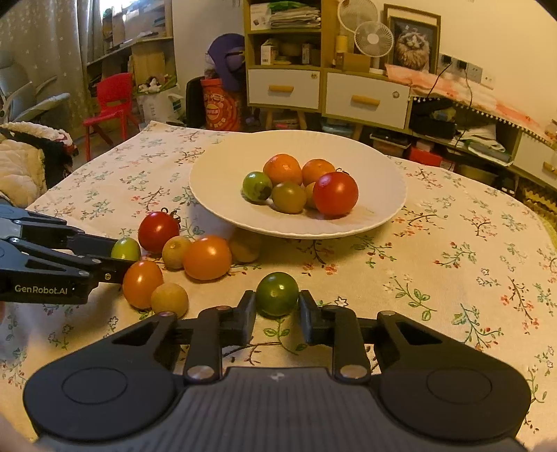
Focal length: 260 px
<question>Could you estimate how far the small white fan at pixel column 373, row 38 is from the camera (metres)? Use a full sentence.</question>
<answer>The distance from the camera to the small white fan at pixel column 373, row 38 is 0.842 metres.</answer>
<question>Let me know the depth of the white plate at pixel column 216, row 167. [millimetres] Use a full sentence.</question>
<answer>In this image, the depth of the white plate at pixel column 216, row 167 is roughly 259 millimetres.</answer>
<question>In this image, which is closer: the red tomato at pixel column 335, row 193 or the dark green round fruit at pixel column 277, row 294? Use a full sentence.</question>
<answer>Comparing the red tomato at pixel column 335, row 193 and the dark green round fruit at pixel column 277, row 294, the smaller distance from the camera belongs to the dark green round fruit.</answer>
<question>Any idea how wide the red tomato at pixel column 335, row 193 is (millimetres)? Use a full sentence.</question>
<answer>The red tomato at pixel column 335, row 193 is approximately 37 millimetres in width.</answer>
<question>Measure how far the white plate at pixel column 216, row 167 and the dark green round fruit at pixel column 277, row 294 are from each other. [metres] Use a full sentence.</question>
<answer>Going straight from the white plate at pixel column 216, row 167 to the dark green round fruit at pixel column 277, row 294 covers 0.172 metres.</answer>
